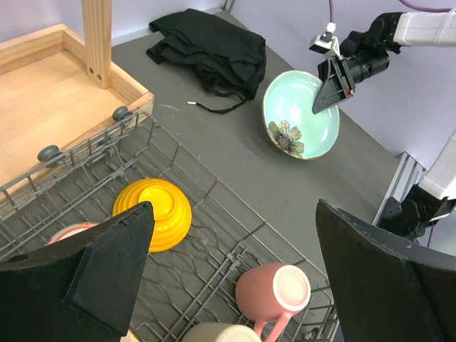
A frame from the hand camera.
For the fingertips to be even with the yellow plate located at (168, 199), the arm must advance 16.2 centimetres.
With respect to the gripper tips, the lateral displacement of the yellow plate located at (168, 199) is 10.0 centimetres to the left.
